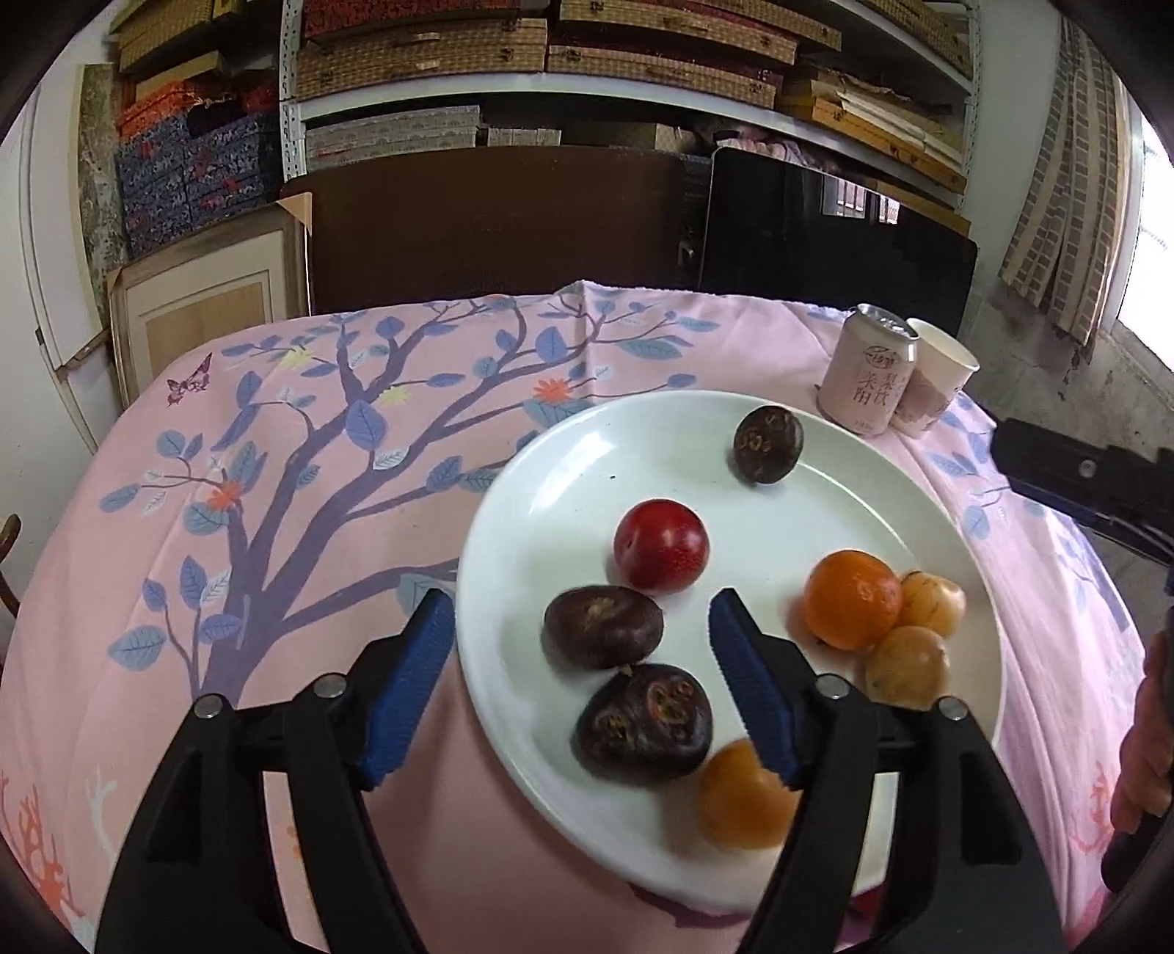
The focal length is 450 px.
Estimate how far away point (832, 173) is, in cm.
91.6
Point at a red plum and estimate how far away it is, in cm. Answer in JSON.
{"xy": [660, 547], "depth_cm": 16.9}
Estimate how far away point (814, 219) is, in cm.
82.1
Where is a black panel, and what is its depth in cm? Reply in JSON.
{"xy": [836, 234], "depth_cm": 84.5}
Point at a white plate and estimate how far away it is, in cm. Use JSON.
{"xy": [843, 470], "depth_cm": 23.9}
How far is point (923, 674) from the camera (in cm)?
12.5
